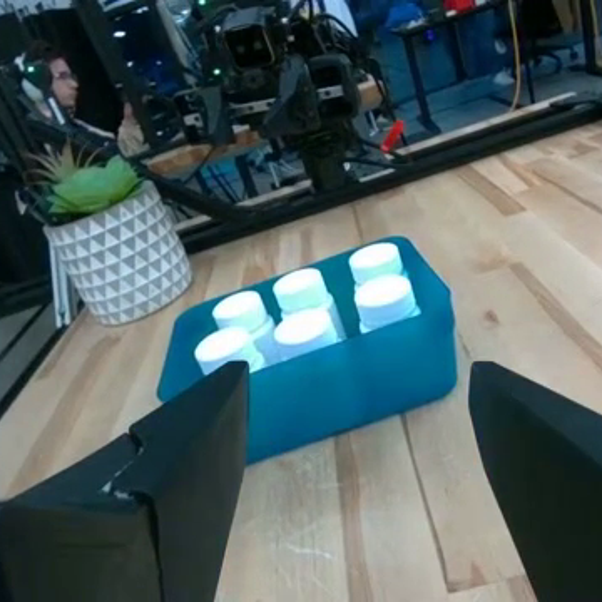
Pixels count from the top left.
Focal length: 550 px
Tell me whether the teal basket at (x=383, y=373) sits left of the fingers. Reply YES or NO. NO.
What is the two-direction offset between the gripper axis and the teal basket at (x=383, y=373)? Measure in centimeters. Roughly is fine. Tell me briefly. Go 2 cm right and 9 cm down.
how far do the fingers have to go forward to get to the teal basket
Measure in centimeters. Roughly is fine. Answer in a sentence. For the fingertips to be even with the teal basket, the arm must advance 18 cm.
